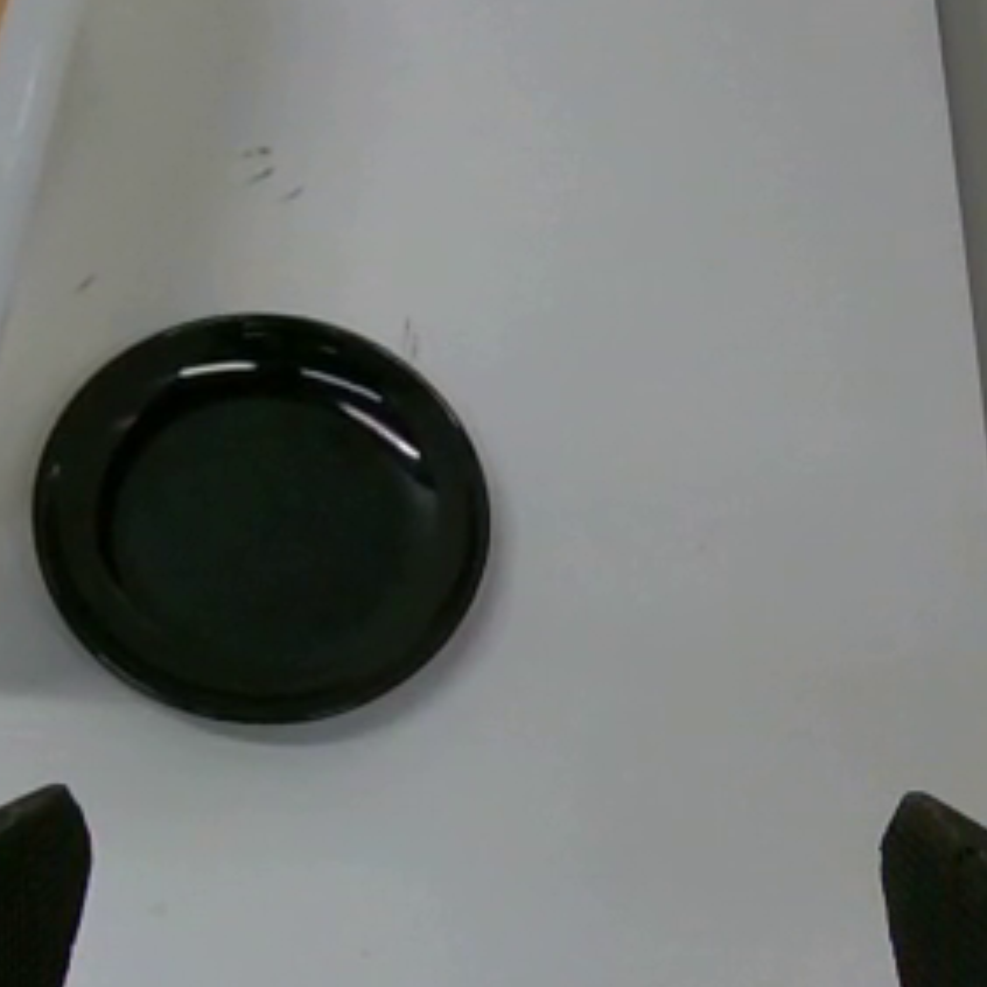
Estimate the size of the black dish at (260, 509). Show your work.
Actual size ≈ 14.7 cm
Opposite edges: (36, 519), (488, 519)
Size in pixels = 488 - 36 = 452 px
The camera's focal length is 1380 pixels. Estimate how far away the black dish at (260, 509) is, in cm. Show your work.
Depth = focal length × actual size / size in pixels = 1380 × 14.7 / 452 = 44.9 cm
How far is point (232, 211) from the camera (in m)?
0.510
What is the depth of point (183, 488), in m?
0.457
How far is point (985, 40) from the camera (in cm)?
59.6
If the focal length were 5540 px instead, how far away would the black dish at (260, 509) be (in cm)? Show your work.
Depth = focal length × actual size / size in pixels = 5540 × 14.7 / 452 = 180.2 cm
